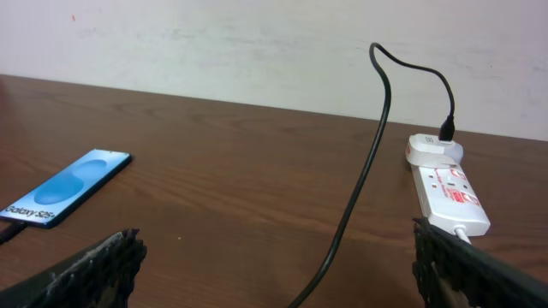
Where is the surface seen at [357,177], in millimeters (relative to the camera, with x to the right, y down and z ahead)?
(127, 37, 410)

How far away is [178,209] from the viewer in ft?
1.14

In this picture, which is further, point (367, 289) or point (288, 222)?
point (288, 222)

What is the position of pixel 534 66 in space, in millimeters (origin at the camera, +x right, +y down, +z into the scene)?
(458, -150, 480)

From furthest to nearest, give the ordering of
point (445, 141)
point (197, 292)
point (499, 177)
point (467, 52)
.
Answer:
point (467, 52)
point (499, 177)
point (445, 141)
point (197, 292)

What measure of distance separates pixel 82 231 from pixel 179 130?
0.844 ft

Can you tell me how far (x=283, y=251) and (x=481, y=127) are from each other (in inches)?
19.99

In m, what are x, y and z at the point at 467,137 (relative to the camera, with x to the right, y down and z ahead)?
(0.376, -0.029, 0.527)

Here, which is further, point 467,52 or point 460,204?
point 467,52

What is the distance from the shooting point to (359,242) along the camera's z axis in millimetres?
307

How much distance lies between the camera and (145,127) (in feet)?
1.76

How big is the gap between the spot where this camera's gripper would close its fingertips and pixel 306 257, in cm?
21.2

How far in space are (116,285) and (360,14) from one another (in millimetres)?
557

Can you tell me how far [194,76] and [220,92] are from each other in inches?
2.80

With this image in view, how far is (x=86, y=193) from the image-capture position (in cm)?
35.7

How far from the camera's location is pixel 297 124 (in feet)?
1.85

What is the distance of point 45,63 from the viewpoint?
748mm

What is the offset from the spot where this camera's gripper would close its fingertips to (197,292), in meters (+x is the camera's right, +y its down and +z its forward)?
(-0.068, 0.094, 0.160)

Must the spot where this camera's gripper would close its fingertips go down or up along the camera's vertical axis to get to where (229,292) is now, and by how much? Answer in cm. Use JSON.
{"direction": "down", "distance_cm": 9.4}

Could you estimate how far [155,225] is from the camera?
0.32 metres

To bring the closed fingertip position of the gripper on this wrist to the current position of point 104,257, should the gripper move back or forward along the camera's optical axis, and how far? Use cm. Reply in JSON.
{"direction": "back", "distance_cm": 1.8}

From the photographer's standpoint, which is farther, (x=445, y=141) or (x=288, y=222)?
(x=445, y=141)

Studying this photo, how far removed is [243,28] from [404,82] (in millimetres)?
342

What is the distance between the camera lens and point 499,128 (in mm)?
544

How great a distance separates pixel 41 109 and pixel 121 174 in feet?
1.21

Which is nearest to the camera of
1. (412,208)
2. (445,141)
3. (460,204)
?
(460,204)

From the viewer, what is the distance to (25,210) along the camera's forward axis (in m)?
0.33
